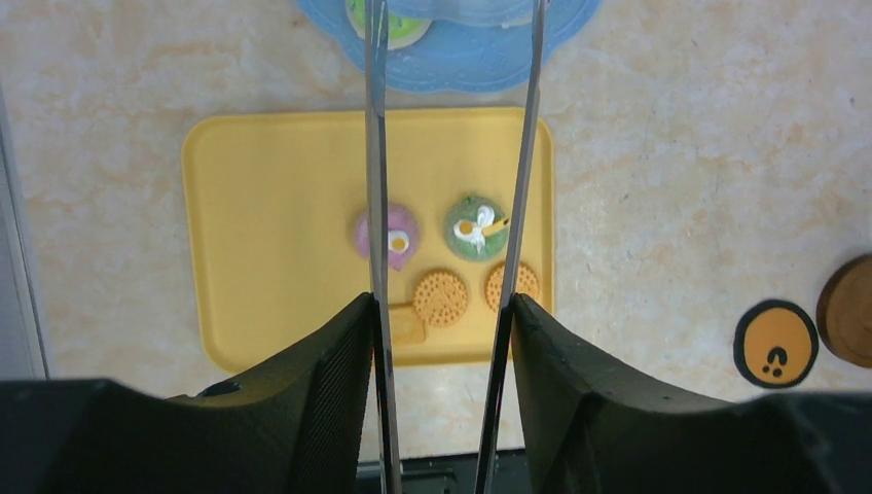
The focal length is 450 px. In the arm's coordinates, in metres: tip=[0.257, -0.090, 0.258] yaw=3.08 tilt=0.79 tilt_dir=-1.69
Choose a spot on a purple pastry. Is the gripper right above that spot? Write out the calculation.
Purple pastry: pixel (404, 234)
Going straight down, the gripper lands at: (426, 247)
Gap right in the image ≈ -0.018 m
Gap up in the image ≈ 0.013 m
Image right, in the arm's axes = (cos(yaw), sin(yaw)) = (cos(3.08), sin(3.08)) = (-0.998, 0.062)
Image up, in the arm's axes = (-sin(yaw), cos(yaw)) = (-0.062, -0.998)
Move = gap right * image right + gap up * image up = -0.018 * (-0.998, 0.062) + 0.013 * (-0.062, -0.998) = (0.017, -0.014) m
Goal = tip + move = (0.257, -0.090) + (0.017, -0.014) = (0.274, -0.104) m
Distance to move = sqrt(0.017^2 + (-0.014)^2) = 0.022 m
Lined up (within 0.02 m)? 0.022 >= 0.02, so no
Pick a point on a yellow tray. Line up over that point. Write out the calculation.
Yellow tray: pixel (274, 167)
Going straight down, the gripper lands at: (426, 247)
Gap right in the image ≈ -0.128 m
Gap up in the image ≈ 0.067 m
Image right, in the arm's axes = (cos(yaw), sin(yaw)) = (cos(3.08), sin(3.08)) = (-0.998, 0.062)
Image up, in the arm's axes = (-sin(yaw), cos(yaw)) = (-0.062, -0.998)
Move = gap right * image right + gap up * image up = -0.128 * (-0.998, 0.062) + 0.067 * (-0.062, -0.998) = (0.124, -0.075) m
Goal = tip + move = (0.257, -0.090) + (0.124, -0.075) = (0.381, -0.165) m
Distance to move = sqrt(0.124^2 + (-0.075)^2) = 0.145 m
Lined up before the move (within 0.02 m)? 0.145 >= 0.02, so no
